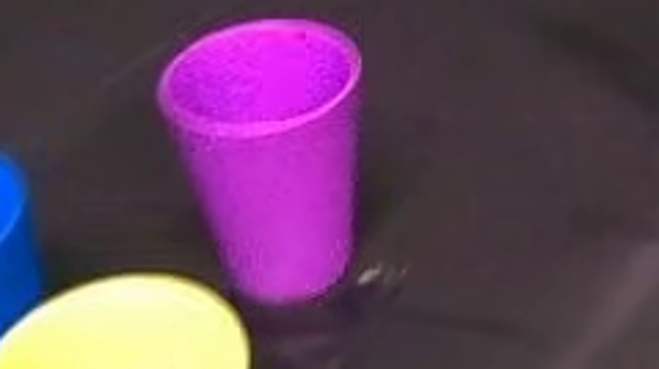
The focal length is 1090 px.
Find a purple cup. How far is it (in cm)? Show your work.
Location: (260, 97)
Edges: (259, 23), (259, 301)
Size in pixels = 301 - 23 = 278 px
Physical size ≈ 9.7 cm
Distance from the camera = focal length · physical size / size in pixels = 1090 · 9.7 / 278 = 38.0 cm
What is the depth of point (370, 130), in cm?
45.8
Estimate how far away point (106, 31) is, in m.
0.546
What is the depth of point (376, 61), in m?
0.501
